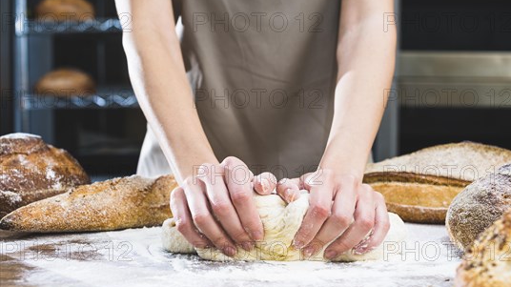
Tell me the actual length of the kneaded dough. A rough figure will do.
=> 0.4 metres
